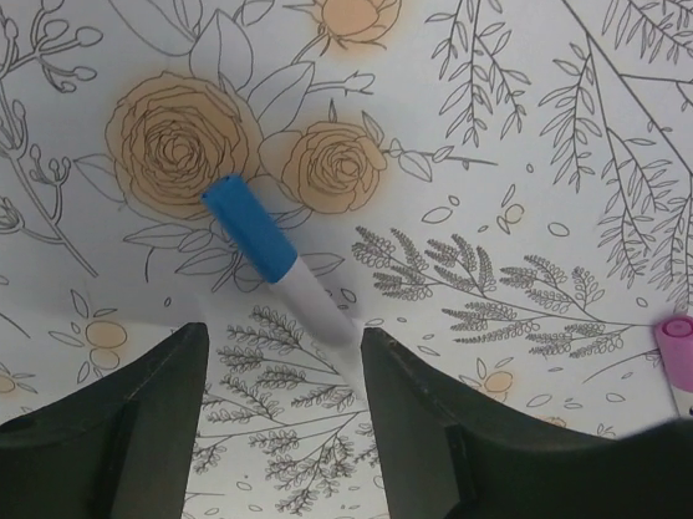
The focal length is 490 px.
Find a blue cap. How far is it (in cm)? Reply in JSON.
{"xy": [232, 203], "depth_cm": 12.8}
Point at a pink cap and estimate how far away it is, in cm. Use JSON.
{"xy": [674, 334], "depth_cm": 16.4}
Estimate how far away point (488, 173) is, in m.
0.138
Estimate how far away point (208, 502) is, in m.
0.201
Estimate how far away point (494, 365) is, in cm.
17.4
